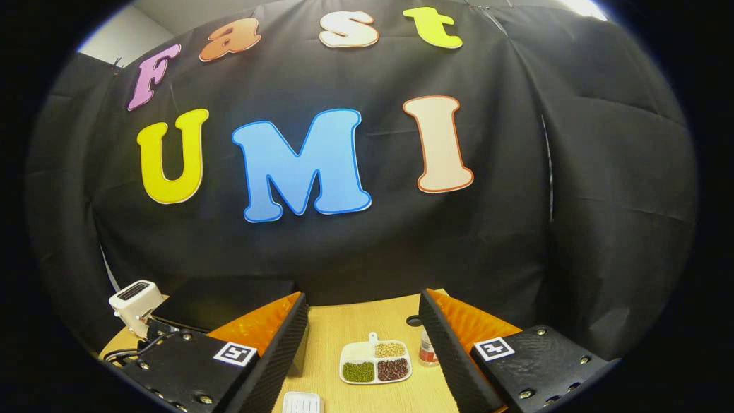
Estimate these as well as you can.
Quick sanity check: the surface at x=391, y=176 more than 31 cm out from the camera?
Options: No | Yes
=> Yes
For the surface at x=524, y=229 and the surface at x=184, y=175, which is farther from the camera?
Options: the surface at x=524, y=229 | the surface at x=184, y=175
=> the surface at x=524, y=229
Give an estimate of the distance between the surface at x=173, y=207 and the surface at x=391, y=176.
Options: 96.9 cm | 67.0 cm
=> 67.0 cm
